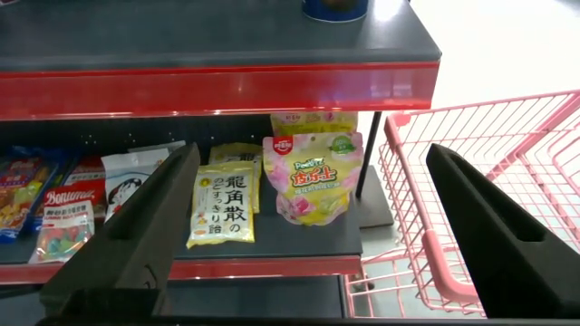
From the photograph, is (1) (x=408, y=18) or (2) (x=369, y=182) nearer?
(1) (x=408, y=18)

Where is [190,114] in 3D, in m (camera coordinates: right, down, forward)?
(-0.097, -0.048, 0.294)

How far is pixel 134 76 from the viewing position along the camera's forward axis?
0.899 feet

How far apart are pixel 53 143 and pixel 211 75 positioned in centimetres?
69.9

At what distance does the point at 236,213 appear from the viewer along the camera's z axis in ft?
2.006

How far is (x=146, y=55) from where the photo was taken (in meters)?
0.269

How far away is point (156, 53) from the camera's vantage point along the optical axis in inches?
10.61

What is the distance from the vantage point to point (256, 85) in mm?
280

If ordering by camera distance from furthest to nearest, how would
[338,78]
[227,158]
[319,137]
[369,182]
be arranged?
[369,182] > [227,158] > [319,137] > [338,78]

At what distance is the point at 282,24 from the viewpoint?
11.74 inches

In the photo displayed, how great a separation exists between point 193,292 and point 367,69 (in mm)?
837

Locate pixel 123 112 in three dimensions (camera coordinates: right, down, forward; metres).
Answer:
(-0.164, -0.050, 0.293)

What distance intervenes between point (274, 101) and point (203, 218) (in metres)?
0.392

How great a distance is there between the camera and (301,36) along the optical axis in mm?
284

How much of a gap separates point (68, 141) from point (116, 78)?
606 millimetres

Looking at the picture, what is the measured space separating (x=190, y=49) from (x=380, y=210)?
41.69 inches

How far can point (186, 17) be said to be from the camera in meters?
0.312

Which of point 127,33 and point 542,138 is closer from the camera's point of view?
point 127,33

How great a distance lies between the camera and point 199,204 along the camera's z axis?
24.42 inches

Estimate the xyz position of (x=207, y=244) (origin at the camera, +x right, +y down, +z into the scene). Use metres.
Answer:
(-0.158, 0.164, 0.581)

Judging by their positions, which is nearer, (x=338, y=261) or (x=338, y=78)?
(x=338, y=78)

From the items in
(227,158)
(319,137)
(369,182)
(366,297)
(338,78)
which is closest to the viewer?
(338,78)

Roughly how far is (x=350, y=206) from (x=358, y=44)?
43.9 cm
